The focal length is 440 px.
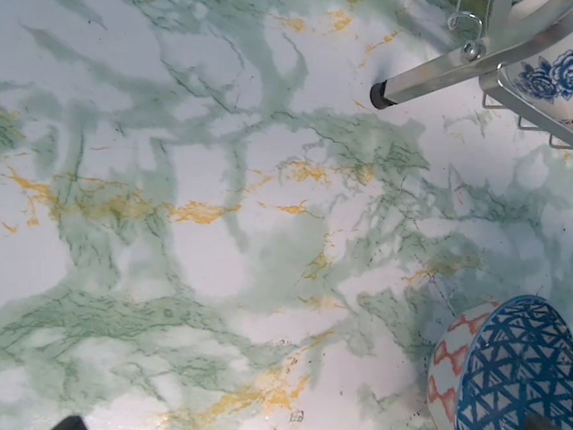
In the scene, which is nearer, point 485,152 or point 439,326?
point 439,326

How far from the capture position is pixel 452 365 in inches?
10.38

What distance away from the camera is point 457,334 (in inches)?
10.83

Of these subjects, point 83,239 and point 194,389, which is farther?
point 194,389

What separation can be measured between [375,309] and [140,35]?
8.16 inches

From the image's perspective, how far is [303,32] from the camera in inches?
10.32

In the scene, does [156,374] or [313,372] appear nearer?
[156,374]

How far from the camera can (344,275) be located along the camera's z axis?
279 millimetres

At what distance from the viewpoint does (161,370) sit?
0.754ft

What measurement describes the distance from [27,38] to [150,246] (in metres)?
0.106

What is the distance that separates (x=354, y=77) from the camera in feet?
0.916

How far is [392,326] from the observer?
297 mm

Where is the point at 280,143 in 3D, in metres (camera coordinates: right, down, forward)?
(-0.002, -0.040, 0.257)

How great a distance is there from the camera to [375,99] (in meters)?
0.282

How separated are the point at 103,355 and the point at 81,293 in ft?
0.100

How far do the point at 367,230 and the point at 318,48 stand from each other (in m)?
0.112

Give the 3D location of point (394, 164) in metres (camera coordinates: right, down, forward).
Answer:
(0.074, -0.033, 0.295)

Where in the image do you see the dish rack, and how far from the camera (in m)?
(436, 77), 0.233 m
